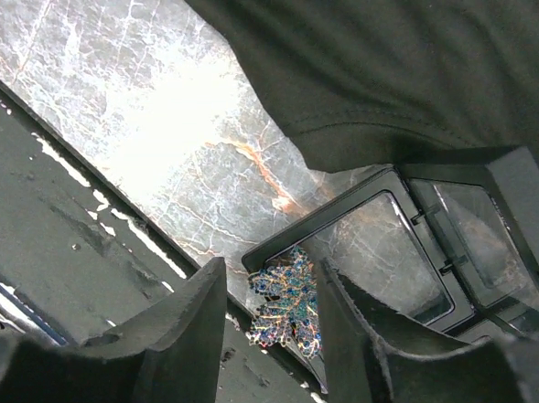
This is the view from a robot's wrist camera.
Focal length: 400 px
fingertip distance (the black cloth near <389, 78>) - 79 mm
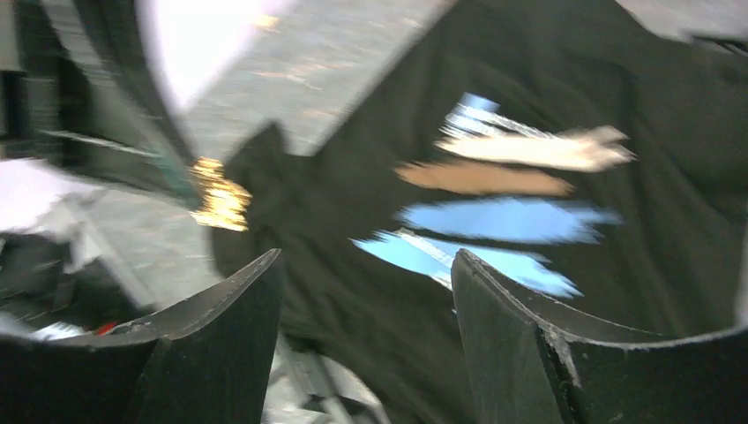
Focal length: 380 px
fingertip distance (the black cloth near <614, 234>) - 290 mm
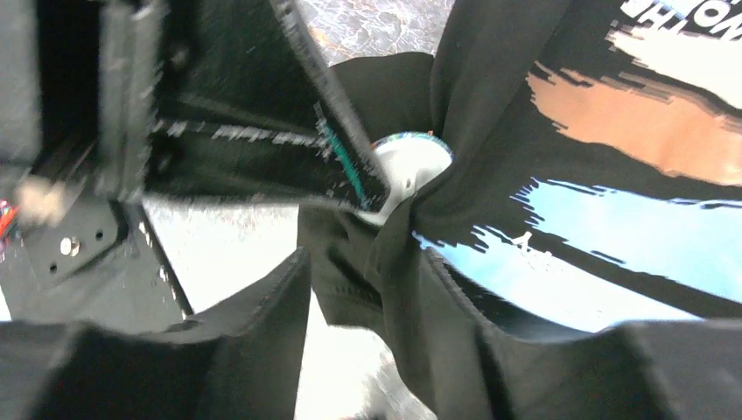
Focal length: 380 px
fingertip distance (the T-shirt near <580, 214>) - 118 mm
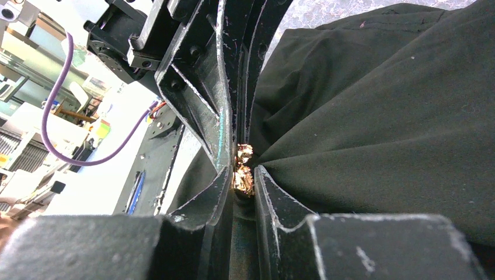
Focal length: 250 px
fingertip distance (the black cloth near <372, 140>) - 74 mm
